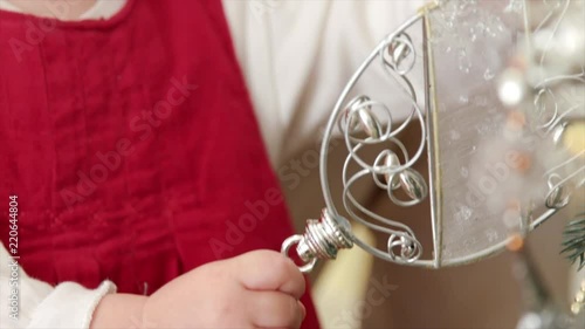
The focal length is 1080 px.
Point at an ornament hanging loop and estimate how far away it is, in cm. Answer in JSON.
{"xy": [319, 240], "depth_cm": 46.4}
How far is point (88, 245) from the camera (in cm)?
59.4
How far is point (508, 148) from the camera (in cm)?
47.1
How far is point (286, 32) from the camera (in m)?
0.65
